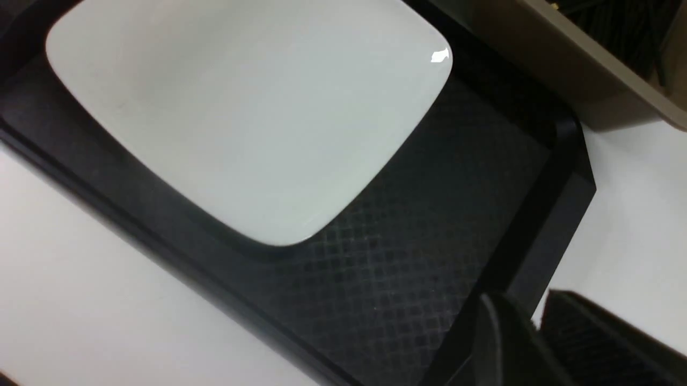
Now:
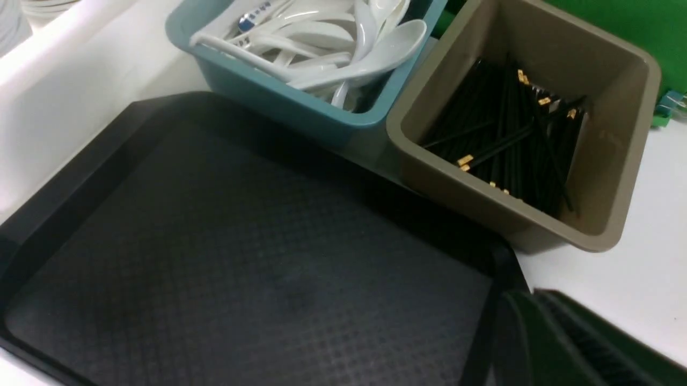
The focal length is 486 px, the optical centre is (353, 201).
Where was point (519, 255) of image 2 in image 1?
[588, 133]
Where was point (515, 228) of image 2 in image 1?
[593, 97]
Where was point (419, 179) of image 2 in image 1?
[493, 19]
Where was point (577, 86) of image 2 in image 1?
out of view
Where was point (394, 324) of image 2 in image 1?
[432, 182]
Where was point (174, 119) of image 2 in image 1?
out of view
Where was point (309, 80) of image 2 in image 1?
out of view
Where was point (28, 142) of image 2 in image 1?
out of view
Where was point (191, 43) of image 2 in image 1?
out of view
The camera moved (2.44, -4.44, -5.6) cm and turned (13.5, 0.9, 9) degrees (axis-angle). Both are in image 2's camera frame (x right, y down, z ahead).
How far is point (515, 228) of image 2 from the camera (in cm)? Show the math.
Same point in image 1: (593, 97)
Lens distortion: small
Without the rotation = (593, 97) rotated by (-13.5, -0.9, -9) degrees = (567, 179)
Shift in x = 567 - 515 = 52 px
Pixels from centre = 567 - 353 = 214 px
Depth = (focal length * move right - pixels from centre * move ahead) / shift = (486 * 2.44 - 214 * (-5.6)) / 52 = (1185.84 - (-1198.4)) / 52 = 2384.24 / 52 = 45.9 cm
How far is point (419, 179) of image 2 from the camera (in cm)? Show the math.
Same point in image 1: (493, 19)
Lens distortion: small
Without the rotation = (493, 19) rotated by (-13.5, -0.9, -9) degrees = (457, 124)
Shift in y = 124 - 179 = -55 px
Pixels from centre = 124 - 201 = -77 px
Depth = (focal length * move down - pixels from centre * move ahead) / shift = (486 * (-4.44) - (-77) * (-5.6)) / (-55) = (-2157.84 - 431.2) / (-55) = -2589.04 / (-55) = 47.1 cm
